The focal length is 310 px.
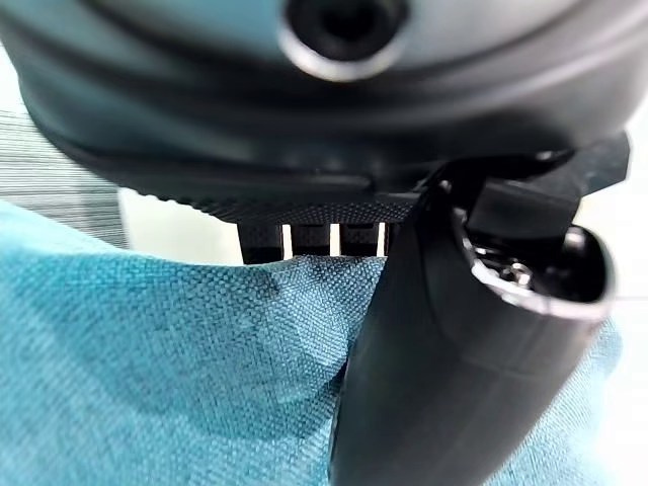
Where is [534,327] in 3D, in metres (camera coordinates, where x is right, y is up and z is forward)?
(0.034, -0.013, 0.054)

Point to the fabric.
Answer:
[152, 374]

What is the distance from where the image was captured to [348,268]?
102 mm

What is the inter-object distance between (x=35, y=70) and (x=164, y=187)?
0.025 metres

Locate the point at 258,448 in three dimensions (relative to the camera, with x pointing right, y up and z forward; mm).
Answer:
(-23, -55, 88)

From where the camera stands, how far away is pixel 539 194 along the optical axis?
0.194ft

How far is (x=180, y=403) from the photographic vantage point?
3.60 inches

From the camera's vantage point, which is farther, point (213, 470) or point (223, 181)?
point (213, 470)

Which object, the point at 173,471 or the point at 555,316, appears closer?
the point at 555,316

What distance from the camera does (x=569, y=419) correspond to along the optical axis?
0.388 feet

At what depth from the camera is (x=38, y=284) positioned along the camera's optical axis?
8.7 cm

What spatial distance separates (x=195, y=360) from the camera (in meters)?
0.092

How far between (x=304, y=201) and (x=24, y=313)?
84 mm

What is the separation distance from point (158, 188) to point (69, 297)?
5.4 cm

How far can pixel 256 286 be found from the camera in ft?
0.288

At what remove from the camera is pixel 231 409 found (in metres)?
0.090

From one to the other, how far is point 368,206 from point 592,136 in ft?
0.156
